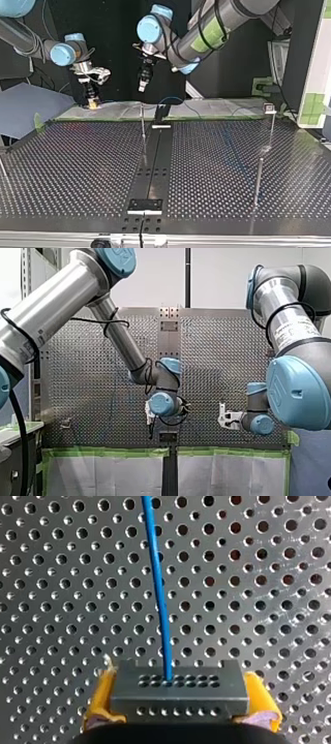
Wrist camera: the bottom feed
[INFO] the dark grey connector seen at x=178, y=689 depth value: 4.3 inches
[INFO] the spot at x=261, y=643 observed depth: 12.1 inches
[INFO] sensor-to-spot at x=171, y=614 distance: 12.3 inches
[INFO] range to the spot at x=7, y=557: 12.6 inches
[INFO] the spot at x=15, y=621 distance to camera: 13.3 inches
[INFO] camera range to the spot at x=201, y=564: 11.7 inches
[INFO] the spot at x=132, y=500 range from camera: 11.6 inches
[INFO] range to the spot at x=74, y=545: 12.4 inches
